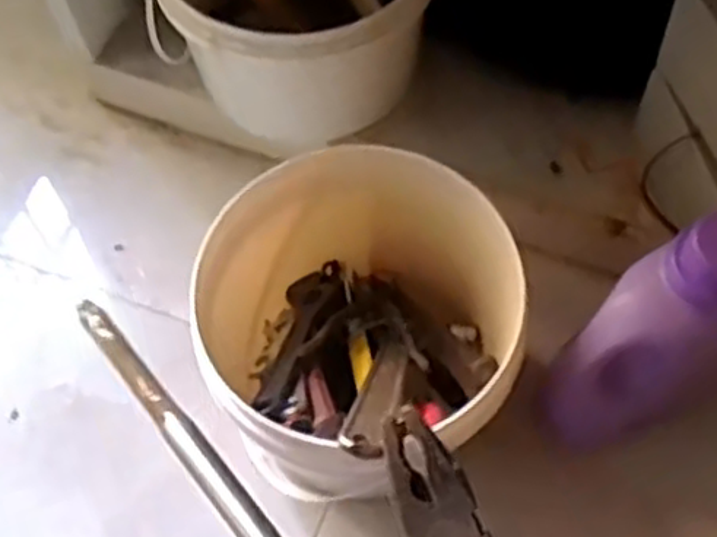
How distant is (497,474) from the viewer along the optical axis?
0.746m

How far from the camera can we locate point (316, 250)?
2.643 feet

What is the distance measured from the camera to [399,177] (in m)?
0.684

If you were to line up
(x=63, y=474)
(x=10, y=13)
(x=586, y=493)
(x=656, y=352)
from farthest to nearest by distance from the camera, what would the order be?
(x=10, y=13) → (x=63, y=474) → (x=586, y=493) → (x=656, y=352)

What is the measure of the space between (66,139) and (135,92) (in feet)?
0.304

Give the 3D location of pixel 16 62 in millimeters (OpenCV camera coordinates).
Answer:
(-375, -228, 1064)

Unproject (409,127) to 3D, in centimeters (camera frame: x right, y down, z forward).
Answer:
(4.7, -12.8, 85.4)

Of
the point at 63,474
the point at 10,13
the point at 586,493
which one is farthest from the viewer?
the point at 10,13

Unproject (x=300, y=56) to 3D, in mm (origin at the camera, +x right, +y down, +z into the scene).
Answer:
(-45, -166, 740)

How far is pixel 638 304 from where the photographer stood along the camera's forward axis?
63.0cm

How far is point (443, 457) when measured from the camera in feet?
1.133

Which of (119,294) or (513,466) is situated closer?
(513,466)

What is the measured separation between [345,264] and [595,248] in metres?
0.216

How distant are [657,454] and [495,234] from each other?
0.251 metres

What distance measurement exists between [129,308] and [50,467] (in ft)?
0.497

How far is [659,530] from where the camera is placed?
73.6 cm

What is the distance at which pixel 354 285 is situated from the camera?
80.0 cm

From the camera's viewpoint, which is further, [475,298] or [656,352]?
[475,298]

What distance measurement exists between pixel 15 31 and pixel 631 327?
77.8 centimetres

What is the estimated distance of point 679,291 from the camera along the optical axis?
603 millimetres

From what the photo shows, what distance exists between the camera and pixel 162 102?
0.933 metres

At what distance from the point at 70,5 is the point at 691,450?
64.9cm

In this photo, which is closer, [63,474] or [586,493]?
[586,493]
